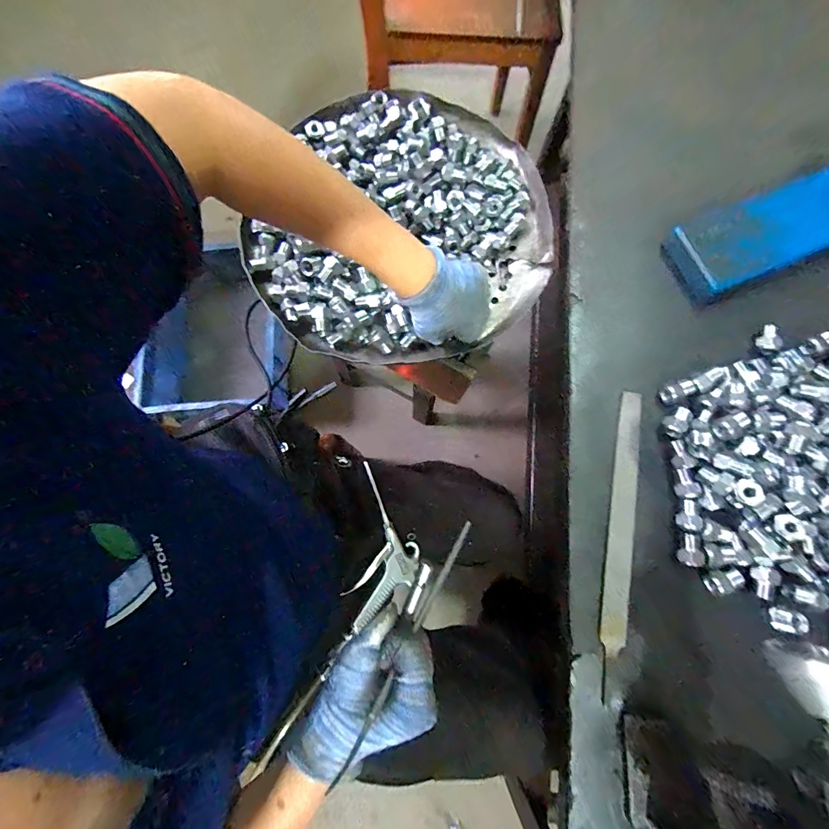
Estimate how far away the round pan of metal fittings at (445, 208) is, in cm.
50.8
